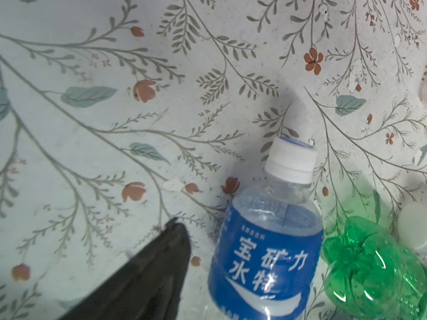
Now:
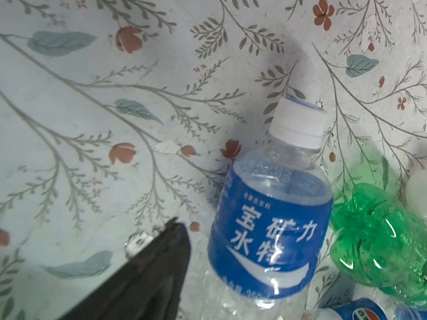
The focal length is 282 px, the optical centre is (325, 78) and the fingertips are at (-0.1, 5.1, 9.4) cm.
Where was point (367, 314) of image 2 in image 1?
out of view
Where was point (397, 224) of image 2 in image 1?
[388, 256]
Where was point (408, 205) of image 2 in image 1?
[400, 238]
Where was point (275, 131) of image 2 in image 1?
[270, 168]
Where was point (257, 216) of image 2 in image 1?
[253, 247]
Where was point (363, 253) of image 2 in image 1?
[356, 286]
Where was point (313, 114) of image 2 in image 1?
[303, 152]
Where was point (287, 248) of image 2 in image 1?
[280, 277]
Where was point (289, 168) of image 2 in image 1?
[283, 203]
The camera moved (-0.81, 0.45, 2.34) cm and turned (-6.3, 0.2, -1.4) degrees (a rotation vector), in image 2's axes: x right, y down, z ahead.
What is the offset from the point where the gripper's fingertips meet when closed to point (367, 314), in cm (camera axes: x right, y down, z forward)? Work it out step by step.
Match in image 1: out of view, so can't triangulate
Estimated depth ≈ 22.7 cm
Right of the camera ≈ 3.5 cm
Down from the camera ≈ 17.8 cm
From the fingertips = (right, down, depth) - fingertips = (3.5, 17.8, 22.7) - (-0.1, 5.1, 9.4) = (3.6, 12.7, 13.3) cm
Between the fingers? no
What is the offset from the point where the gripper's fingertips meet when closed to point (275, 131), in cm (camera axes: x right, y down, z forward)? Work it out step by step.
Match in image 1: (270, 168)
Lens distortion: small
With the camera's turn undone = (270, 168) rotated by (6.3, -0.2, 1.4) degrees = (269, 134)
Shift in x = 269 - 275 = -6 px, too small to triangulate
Estimated depth ≈ 15.3 cm
Right of the camera ≈ -2.7 cm
Down from the camera ≈ 2.7 cm
From the fingertips = (right, down, depth) - fingertips = (-2.7, 2.7, 15.3) - (-0.1, 5.1, 9.4) = (-2.6, -2.4, 5.9) cm
Between the fingers? no
